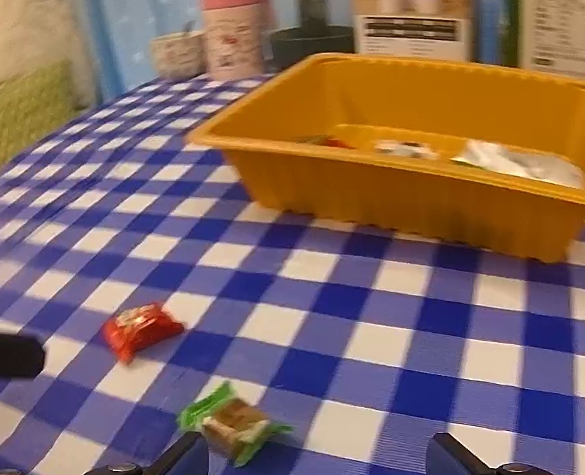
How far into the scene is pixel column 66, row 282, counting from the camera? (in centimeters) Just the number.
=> 33.0
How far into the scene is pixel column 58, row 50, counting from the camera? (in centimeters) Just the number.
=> 128.2
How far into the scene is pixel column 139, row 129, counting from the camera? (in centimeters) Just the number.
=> 56.3
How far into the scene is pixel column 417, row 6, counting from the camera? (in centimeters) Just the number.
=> 54.5
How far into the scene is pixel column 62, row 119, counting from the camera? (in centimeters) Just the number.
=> 124.1
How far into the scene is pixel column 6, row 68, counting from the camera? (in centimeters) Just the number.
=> 116.5
